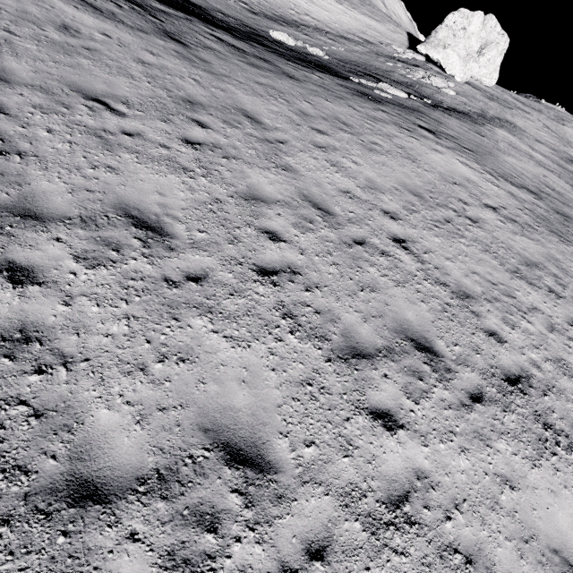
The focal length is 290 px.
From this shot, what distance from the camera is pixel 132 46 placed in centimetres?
912

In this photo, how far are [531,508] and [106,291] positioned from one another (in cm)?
771

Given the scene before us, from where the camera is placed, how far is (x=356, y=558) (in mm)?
3539

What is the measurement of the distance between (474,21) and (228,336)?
156 feet

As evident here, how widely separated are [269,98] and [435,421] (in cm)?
1100

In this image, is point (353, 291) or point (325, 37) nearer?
point (353, 291)

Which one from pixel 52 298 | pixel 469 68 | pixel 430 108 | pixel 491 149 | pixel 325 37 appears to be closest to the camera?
pixel 52 298

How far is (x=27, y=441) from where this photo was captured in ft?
10.00

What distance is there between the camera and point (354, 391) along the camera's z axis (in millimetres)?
4793

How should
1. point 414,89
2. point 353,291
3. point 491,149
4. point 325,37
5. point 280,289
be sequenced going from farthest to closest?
point 325,37
point 414,89
point 491,149
point 353,291
point 280,289

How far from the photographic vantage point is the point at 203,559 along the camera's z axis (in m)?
3.05

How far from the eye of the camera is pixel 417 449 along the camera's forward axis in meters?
4.62

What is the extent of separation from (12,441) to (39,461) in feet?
1.15

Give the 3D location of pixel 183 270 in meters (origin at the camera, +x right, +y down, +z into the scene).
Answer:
(-1.78, -0.27, 4.93)

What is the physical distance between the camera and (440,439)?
16.0ft

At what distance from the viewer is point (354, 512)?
12.5ft

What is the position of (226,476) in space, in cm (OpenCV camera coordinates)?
(-74, 233, 351)

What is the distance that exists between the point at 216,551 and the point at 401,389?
143 inches

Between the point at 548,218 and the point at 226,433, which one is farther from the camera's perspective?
the point at 548,218

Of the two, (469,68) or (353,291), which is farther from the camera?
(469,68)

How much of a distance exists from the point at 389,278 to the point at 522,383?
144 inches

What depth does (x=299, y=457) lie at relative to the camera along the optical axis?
3934 mm

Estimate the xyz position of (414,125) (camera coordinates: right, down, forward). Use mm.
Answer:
(6172, -7774, 13859)
